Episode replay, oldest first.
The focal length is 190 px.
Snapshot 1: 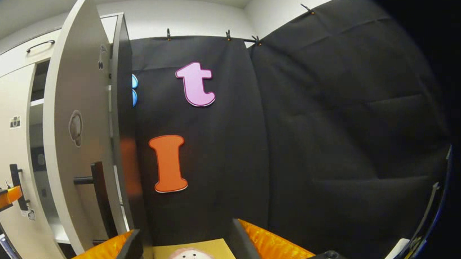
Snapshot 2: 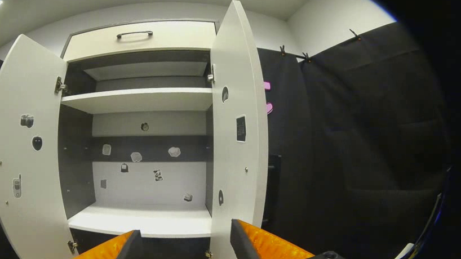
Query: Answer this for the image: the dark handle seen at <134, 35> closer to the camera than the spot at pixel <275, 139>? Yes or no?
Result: yes
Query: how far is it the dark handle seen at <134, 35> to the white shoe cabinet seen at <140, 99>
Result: About 9.8 cm.
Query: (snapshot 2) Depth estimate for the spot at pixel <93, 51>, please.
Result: It's about 15.5 cm away.
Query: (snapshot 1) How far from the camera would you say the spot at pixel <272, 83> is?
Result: Around 41.1 cm.
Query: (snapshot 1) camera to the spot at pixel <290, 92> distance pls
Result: 37.5 cm from the camera.
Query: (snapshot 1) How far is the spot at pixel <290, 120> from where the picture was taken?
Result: Roughly 37.7 cm.
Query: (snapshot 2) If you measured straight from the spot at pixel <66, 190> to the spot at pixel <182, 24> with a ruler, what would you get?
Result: I get 29.2 cm.
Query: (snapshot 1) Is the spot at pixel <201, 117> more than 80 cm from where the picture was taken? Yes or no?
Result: no
